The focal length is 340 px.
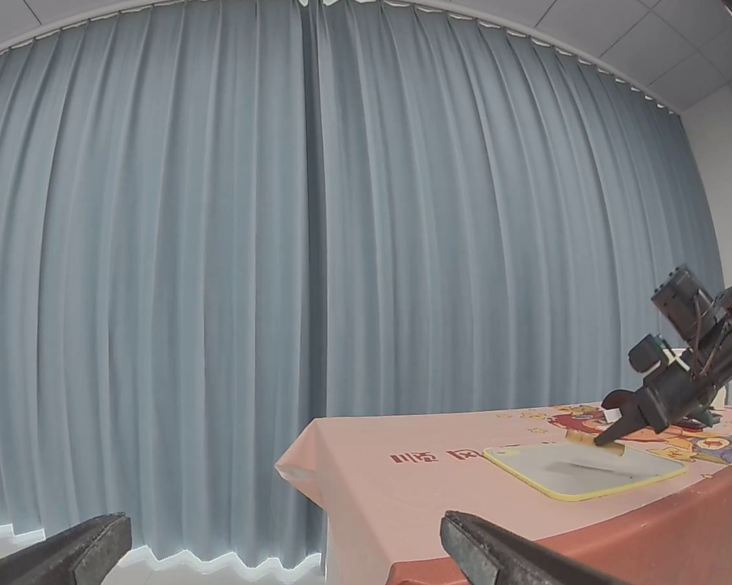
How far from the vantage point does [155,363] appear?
42.62 inches

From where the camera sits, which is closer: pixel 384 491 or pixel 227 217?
pixel 384 491

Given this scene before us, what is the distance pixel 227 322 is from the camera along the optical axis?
119.2cm

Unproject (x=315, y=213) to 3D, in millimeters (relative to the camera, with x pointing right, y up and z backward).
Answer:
(-193, 321, -1358)

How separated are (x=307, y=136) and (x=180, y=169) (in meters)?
0.553

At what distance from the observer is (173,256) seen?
1193 millimetres

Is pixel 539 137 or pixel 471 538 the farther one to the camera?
pixel 539 137

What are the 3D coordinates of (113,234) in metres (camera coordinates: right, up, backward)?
(-0.994, 0.278, -1.118)

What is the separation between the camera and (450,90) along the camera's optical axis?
1.670 m

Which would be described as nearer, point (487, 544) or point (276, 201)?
point (487, 544)

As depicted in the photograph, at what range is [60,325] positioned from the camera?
100.0 cm

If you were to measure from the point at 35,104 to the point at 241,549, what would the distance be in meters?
2.418

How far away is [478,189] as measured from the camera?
5.131ft

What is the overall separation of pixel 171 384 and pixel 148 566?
803mm

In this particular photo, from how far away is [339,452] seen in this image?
473 millimetres

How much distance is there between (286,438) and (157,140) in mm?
1371

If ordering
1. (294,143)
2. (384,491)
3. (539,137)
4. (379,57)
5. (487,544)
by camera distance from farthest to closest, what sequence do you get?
(539,137), (379,57), (294,143), (384,491), (487,544)

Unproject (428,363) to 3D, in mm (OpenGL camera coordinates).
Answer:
(252, -273, -1333)

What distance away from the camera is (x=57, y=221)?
3.507ft

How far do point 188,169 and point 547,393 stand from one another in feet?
6.035

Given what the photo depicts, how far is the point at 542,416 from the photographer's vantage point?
75.8 cm

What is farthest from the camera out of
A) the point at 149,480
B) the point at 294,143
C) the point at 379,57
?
the point at 379,57

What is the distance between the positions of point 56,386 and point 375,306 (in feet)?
4.469
